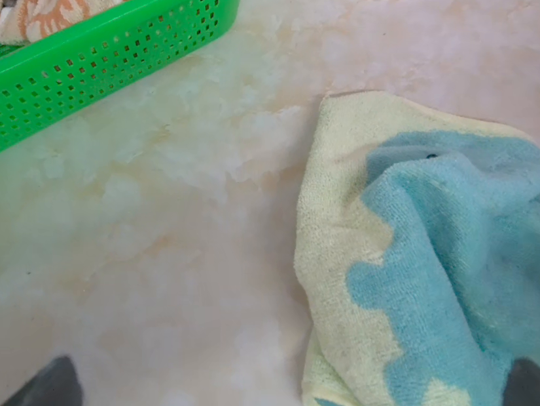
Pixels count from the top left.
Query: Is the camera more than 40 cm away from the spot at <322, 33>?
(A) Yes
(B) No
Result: B
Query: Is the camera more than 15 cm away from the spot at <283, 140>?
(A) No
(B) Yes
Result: B
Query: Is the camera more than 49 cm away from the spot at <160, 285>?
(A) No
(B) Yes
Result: A
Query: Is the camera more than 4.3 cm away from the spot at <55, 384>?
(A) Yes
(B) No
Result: A
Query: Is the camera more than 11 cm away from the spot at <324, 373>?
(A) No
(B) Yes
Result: B
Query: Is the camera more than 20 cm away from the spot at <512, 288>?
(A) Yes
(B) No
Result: A
